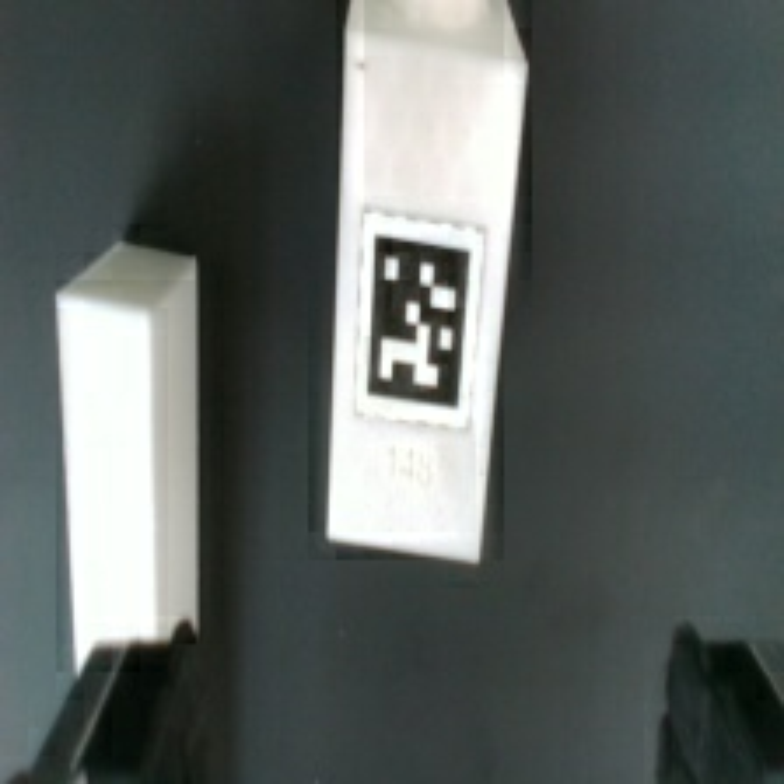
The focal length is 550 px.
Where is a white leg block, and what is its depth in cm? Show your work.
Position in the image: (127, 323)
Edges: (63, 457), (192, 455)
Size in pixels = √((192 − 63)² + (457 − 455)²) = 129 px
True size ≈ 3.0 cm
Distance from the camera = focal length × true size ÷ size in pixels = 550 × 3.0 ÷ 129 = 12.8 cm
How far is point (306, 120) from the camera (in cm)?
14.2
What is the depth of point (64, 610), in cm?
16.8
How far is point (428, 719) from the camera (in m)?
0.177
